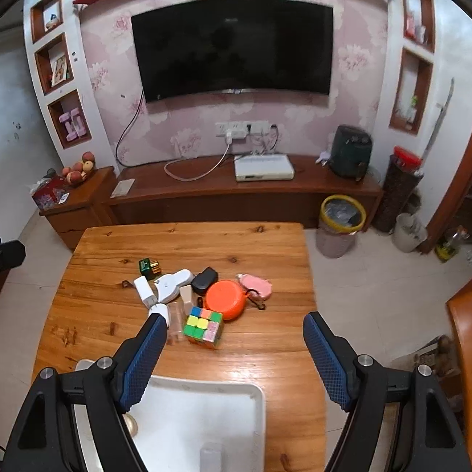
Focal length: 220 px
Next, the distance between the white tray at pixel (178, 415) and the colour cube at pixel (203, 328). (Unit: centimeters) roughly 16.2 cm
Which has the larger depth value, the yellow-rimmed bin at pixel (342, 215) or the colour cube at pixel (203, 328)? The yellow-rimmed bin, by depth.
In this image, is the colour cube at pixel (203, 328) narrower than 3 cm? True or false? False.
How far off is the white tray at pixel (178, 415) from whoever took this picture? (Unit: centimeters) Maybe 29.7 cm.
